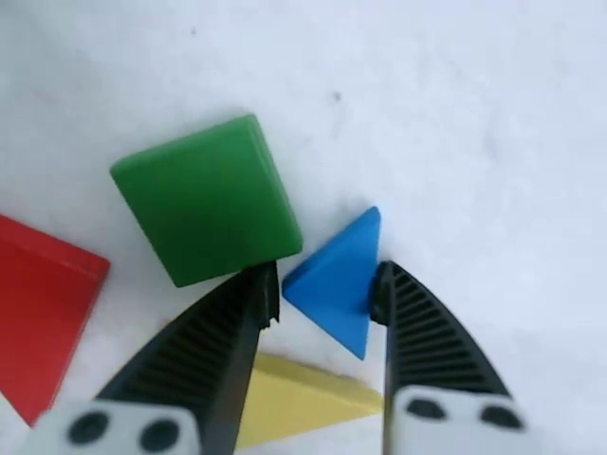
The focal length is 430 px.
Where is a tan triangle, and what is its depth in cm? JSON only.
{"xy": [294, 398], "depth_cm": 13.3}
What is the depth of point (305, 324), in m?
0.127
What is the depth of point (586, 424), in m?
0.137
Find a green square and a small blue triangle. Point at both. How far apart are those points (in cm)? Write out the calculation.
Green square: pixel (205, 194), depth ~ 9.8 cm
Small blue triangle: pixel (327, 288), depth ~ 11.7 cm
Gap in the image plane ~ 3.8 cm
Depth gap = 11.7 - 9.8 = 1.9 cm
Total distance = sqrt(gap in the image plane**2 + depth gap**2) = sqrt(3.8**2 + 1.9**2) = 4.2 cm
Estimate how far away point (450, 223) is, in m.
0.111
